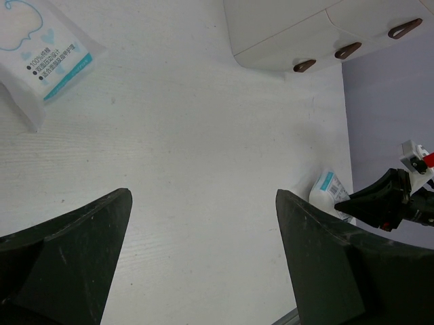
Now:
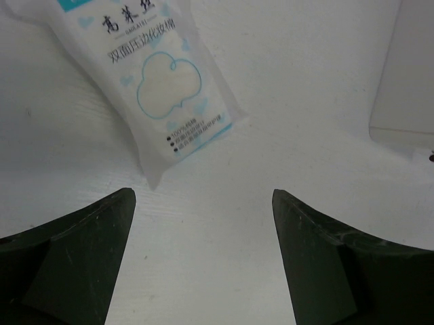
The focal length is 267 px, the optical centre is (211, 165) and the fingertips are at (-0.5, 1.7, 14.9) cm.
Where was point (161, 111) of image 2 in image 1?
[11, 44]
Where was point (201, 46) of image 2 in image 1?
out of view
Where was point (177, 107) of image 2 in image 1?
[26, 39]
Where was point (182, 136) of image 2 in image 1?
[42, 64]
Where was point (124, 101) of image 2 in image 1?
out of view
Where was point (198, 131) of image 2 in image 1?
[56, 59]
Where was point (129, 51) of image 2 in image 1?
out of view
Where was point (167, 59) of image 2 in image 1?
out of view
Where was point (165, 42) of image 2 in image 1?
out of view
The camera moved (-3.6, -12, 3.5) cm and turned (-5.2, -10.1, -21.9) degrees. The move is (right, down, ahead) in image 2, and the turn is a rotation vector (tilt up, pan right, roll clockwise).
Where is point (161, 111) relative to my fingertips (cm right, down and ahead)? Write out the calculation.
Same point in image 1: (11, 44)
Lens distortion: small
With the camera's turn undone = (11, 44) rotated by (5.2, 10.1, 21.9) degrees = (126, -29)
Disparity in y = -29 - 111 = -140 px
Pixels from centre = -29 - 165 = -194 px
Depth = (focal length * move down - pixels from centre * move ahead) / disparity = (267 * (-12) - (-194) * 3.5) / (-140) = (-3204 - (-679)) / (-140) = -2525 / (-140) = 18.0 cm
Right of the camera = (x - centre x) * depth / focal length = (161 - 211) * 18.0 / 267 = -3.4 cm
Down from the camera = (y - centre y) * depth / focal length = (111 - 165) * 18.0 / 267 = -3.6 cm
From the fingertips = (right, down, depth) - fingertips = (-3.4, -3.6, 18.0) - (-0.5, 1.7, 14.9) = (-2.9, -5.3, 3.1) cm
Between the fingers? no
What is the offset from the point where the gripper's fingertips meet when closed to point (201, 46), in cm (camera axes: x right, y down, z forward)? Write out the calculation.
Same point in image 1: out of view, so can't triangulate
Depth by eye ≈ 18.2 cm
Right of the camera = (x - centre x) * depth / focal length = (201 - 211) * 18.2 / 267 = -0.7 cm
Down from the camera = (y - centre y) * depth / focal length = (46 - 165) * 18.2 / 267 = -8.1 cm
From the fingertips = (right, down, depth) - fingertips = (-0.7, -8.1, 18.2) - (-0.5, 1.7, 14.9) = (-0.2, -9.8, 3.3) cm
Between the fingers? no
